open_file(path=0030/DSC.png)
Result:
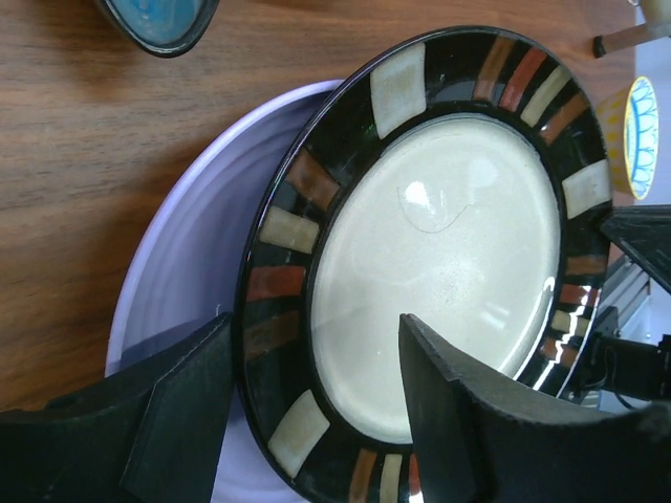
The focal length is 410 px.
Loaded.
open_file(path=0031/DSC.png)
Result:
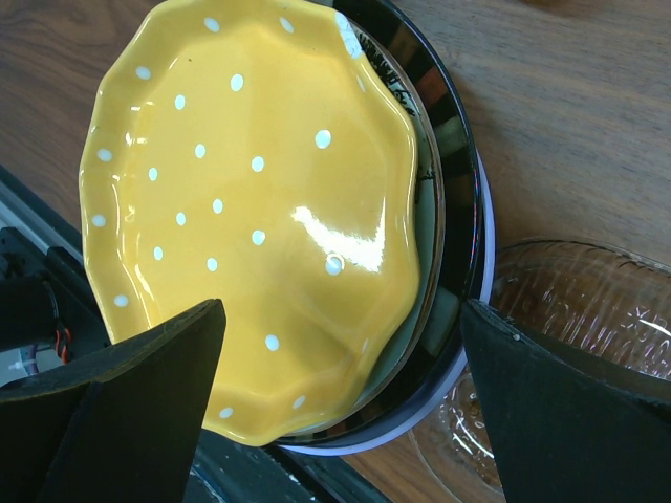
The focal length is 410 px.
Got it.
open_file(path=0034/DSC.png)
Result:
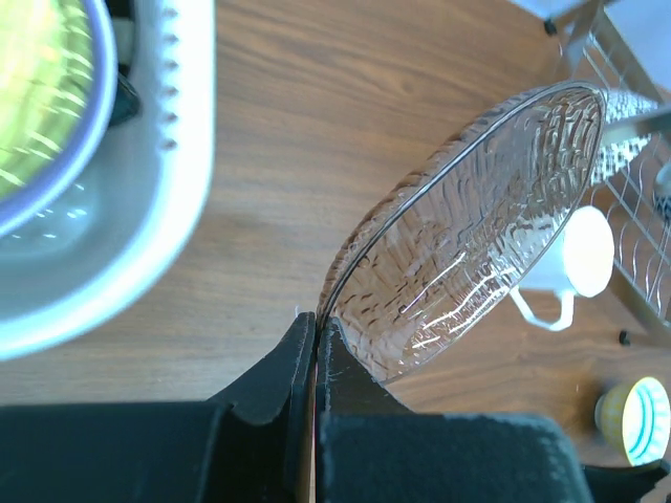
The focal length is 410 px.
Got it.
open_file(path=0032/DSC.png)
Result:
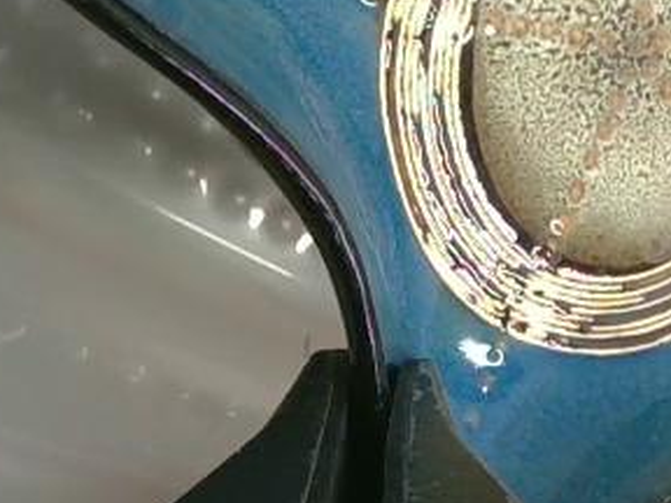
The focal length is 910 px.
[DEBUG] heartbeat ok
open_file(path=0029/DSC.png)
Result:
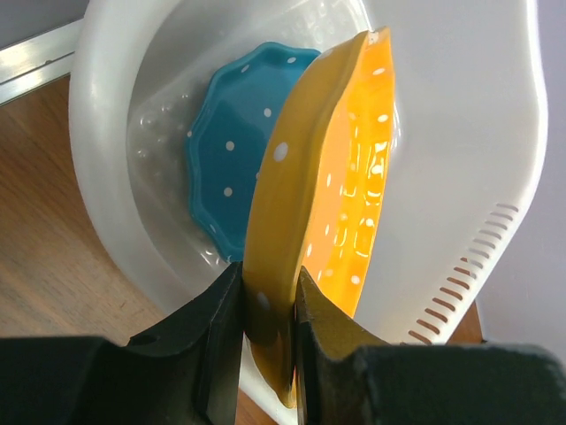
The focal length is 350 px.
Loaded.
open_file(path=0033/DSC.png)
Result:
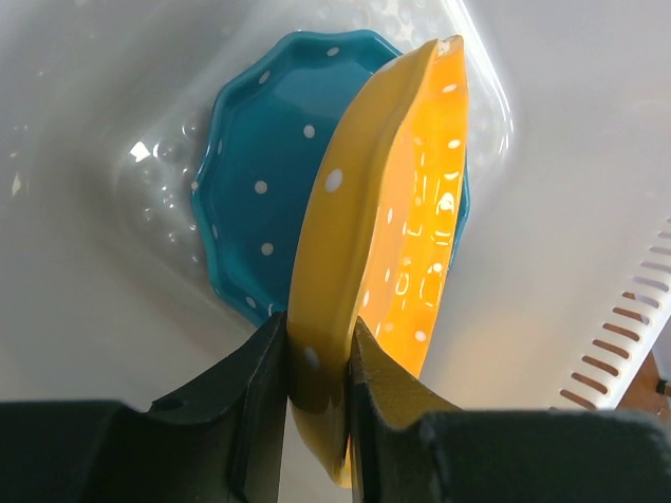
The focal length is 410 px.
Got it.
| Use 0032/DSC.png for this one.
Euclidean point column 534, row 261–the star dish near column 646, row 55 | 4.3 centimeters. |
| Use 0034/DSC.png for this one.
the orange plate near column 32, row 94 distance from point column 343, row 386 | 19.4 centimeters. |
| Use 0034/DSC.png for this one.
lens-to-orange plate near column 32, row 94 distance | 17.9 centimeters. |
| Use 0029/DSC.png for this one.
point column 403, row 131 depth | 40.2 centimeters. |
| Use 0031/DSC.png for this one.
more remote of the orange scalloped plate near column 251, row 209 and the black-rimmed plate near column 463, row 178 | The orange scalloped plate. |
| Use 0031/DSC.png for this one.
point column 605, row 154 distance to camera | 17.3 centimeters. |
